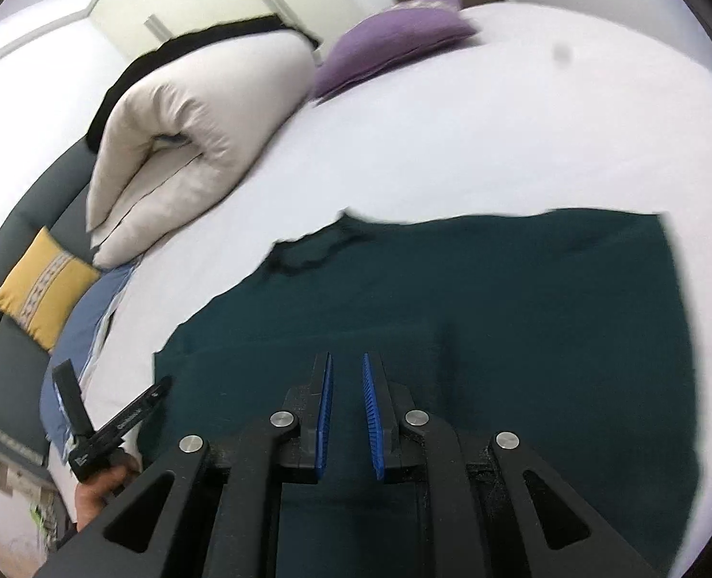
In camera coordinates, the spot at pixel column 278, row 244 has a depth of 31.3 cm.
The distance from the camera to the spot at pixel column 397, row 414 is 8.3 cm.
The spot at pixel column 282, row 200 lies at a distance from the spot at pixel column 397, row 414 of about 37.3 cm.
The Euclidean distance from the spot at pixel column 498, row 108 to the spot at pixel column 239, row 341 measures 37.5 cm.
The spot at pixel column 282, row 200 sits 39.8 cm from the camera.
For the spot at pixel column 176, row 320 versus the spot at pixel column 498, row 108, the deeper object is the spot at pixel column 176, row 320.
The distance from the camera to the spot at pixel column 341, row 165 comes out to 36.5 cm.
